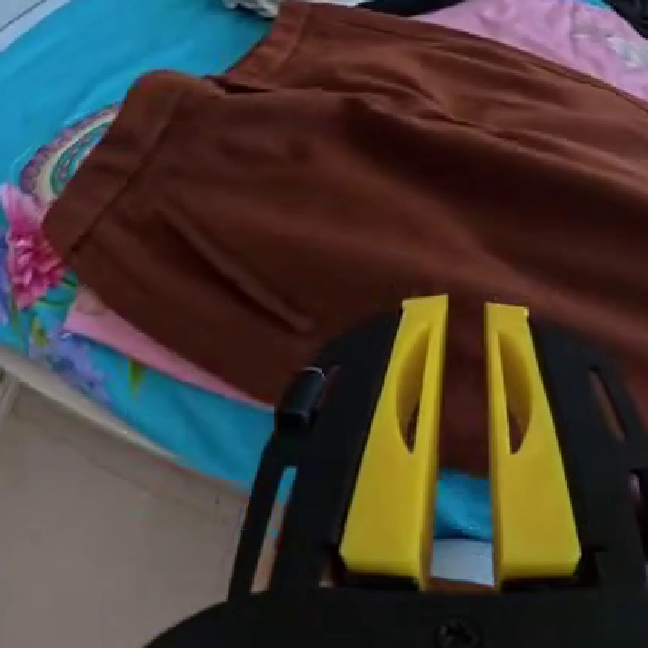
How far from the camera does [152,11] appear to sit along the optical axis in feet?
2.017

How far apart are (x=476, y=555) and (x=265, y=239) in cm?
24.8

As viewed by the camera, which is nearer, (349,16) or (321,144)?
(321,144)

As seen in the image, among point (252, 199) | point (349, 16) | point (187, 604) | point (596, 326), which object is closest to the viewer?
point (596, 326)

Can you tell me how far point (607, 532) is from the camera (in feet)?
0.179

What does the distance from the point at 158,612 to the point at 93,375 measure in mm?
652

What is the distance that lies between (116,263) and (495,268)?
0.883ft

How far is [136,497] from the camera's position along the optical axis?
832mm

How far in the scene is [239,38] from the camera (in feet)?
1.735

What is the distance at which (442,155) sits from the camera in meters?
0.279

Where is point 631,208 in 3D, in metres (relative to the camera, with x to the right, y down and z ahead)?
(0.203, -0.079, 0.231)

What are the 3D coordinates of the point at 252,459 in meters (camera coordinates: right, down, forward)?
(-0.054, 0.095, 0.309)

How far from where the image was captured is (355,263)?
10.50 inches

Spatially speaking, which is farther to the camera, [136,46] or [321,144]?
[136,46]

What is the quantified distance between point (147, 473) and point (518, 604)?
0.939 metres

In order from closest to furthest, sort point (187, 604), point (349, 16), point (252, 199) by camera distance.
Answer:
1. point (252, 199)
2. point (349, 16)
3. point (187, 604)

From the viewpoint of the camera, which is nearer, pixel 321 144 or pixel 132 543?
pixel 321 144

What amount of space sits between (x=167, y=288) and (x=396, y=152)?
18.7cm

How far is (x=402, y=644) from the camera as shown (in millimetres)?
48

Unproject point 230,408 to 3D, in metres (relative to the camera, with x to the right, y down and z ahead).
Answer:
(-0.066, 0.057, 0.300)

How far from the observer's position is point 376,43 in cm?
44.1

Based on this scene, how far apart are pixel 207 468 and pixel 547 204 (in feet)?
1.037

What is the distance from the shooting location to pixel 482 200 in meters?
0.271
